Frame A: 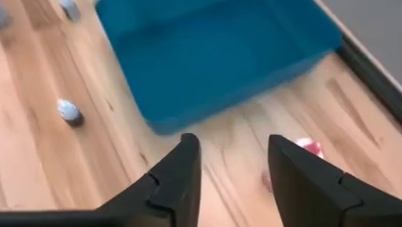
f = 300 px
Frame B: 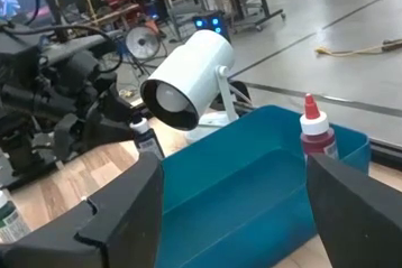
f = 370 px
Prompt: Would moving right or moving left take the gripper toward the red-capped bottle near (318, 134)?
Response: Right.

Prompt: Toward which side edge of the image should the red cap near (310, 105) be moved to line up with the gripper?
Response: Left.

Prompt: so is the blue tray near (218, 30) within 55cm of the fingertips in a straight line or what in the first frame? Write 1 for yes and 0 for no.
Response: 1

